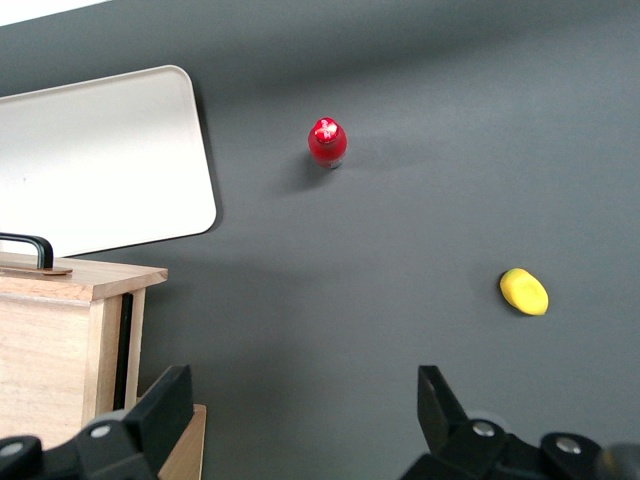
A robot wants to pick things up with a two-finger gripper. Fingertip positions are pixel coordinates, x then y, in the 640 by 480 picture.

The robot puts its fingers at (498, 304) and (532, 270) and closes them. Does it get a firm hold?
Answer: Yes

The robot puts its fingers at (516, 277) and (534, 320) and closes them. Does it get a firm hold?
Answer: No

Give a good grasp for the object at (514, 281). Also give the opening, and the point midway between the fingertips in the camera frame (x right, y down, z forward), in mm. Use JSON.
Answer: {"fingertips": [[498, 309], [540, 273]], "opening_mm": 90, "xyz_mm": [319, 84, 627]}

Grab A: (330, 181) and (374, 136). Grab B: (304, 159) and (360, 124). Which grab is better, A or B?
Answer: B

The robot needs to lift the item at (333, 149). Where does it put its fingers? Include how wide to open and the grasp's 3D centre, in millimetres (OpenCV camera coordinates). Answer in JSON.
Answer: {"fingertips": [[303, 141], [351, 139]], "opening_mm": 60, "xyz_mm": [3, -123, 473]}

